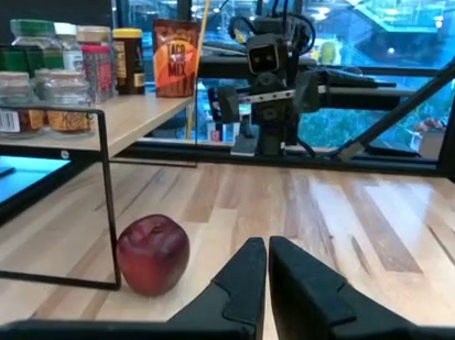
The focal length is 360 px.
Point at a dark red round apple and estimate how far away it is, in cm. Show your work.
Pixel: (153, 241)
Edges: (137, 220), (171, 287)
Apparent span = √((171 − 137)² + (287 − 220)²) = 75 px
Actual span ≈ 7.2 cm
Distance = focal length × actual span / apparent span = 360 × 7.2 / 75 = 34.6 cm
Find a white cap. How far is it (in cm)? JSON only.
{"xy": [65, 29], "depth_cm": 44.5}
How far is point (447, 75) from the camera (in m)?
0.671
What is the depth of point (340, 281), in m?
0.073
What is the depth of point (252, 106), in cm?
55.3
